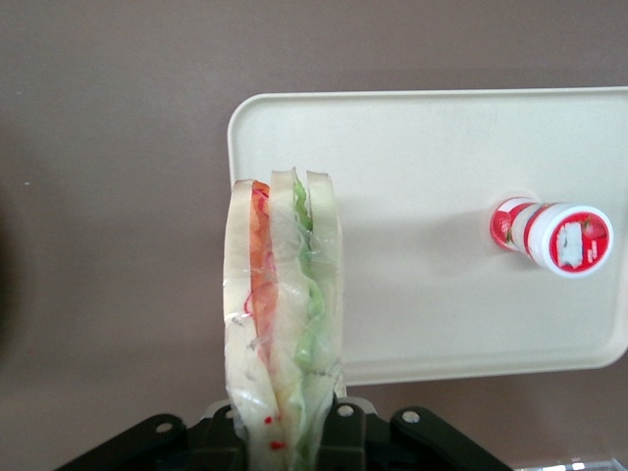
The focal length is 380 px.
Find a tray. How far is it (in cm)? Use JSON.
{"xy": [444, 304], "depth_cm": 35.8}
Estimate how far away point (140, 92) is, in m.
0.31
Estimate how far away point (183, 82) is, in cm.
30.8
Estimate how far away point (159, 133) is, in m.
0.32
